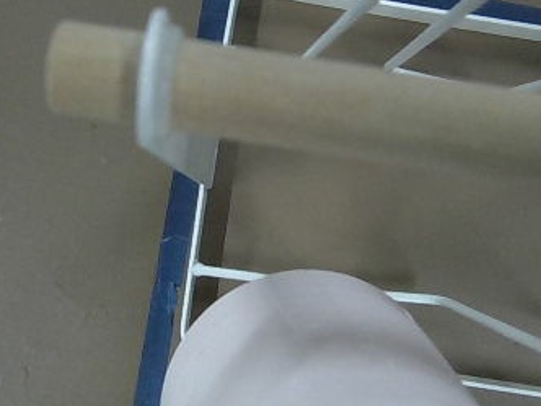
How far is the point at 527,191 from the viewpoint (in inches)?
10.97

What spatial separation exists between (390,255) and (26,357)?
0.454ft

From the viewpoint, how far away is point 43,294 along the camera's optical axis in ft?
0.905

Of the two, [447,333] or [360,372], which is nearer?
[360,372]

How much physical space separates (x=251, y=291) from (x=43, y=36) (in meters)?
0.144

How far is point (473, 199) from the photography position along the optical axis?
0.278m

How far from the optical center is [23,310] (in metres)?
0.276

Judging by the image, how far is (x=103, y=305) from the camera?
276 mm

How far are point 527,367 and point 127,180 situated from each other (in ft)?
0.529

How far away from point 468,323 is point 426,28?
0.108 metres

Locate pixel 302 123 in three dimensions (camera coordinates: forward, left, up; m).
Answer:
(0.105, -0.004, 0.011)

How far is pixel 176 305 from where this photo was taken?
27.6cm

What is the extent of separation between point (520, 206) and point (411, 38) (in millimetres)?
73

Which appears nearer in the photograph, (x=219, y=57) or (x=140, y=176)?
(x=219, y=57)

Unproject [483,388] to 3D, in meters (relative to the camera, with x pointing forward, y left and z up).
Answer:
(0.276, -0.078, -0.068)

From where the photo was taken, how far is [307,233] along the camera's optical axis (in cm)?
27.7

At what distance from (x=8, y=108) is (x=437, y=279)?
0.169 m

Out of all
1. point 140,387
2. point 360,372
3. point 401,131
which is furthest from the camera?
point 140,387

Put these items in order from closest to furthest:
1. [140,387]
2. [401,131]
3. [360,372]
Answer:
1. [401,131]
2. [360,372]
3. [140,387]

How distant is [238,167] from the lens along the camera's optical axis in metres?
0.277

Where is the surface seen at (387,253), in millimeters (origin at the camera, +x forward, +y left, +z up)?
(278, -43, -19)

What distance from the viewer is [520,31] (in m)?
0.277

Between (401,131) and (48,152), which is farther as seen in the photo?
(48,152)
